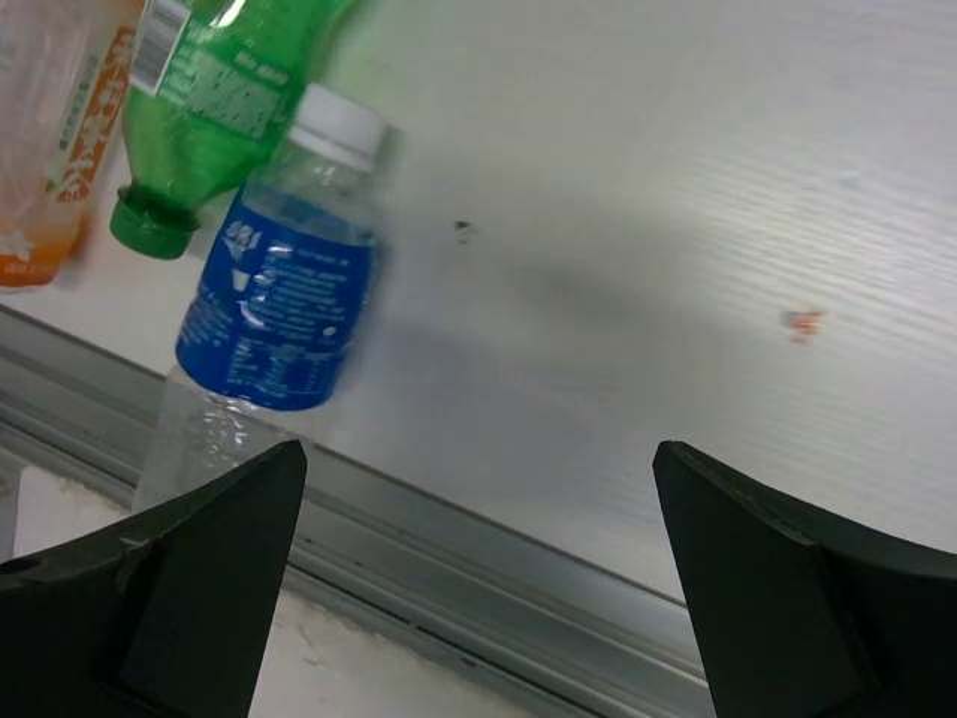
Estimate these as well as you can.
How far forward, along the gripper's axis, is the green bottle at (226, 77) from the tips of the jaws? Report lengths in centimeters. 12.6 centimeters.
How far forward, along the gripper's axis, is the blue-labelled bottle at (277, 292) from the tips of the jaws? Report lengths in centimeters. 7.0 centimeters.
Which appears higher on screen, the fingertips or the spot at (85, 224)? The spot at (85, 224).
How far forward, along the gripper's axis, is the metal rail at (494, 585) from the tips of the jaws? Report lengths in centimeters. 1.8 centimeters.
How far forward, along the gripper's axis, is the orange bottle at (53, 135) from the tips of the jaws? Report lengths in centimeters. 15.3 centimeters.
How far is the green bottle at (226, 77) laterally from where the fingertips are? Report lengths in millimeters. Left 86 millimeters.
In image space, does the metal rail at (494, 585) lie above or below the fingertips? Below.
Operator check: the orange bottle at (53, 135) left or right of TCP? Left.
